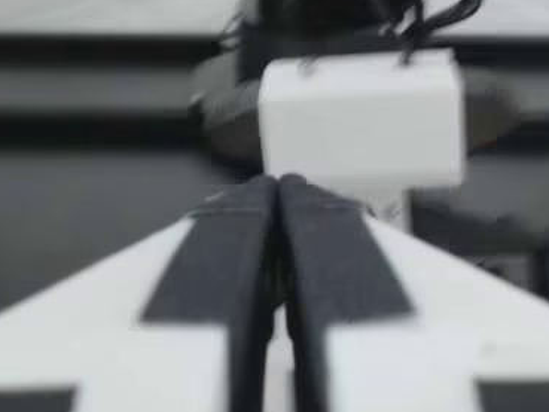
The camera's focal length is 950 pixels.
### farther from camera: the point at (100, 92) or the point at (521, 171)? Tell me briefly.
The point at (100, 92) lies farther out.

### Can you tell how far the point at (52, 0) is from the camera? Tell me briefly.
Around 96.7 cm.

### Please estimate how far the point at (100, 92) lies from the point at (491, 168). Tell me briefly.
About 35.1 cm.

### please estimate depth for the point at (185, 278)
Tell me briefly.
It's 8.0 cm away.

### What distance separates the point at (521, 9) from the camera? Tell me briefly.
It's about 96.6 cm away.

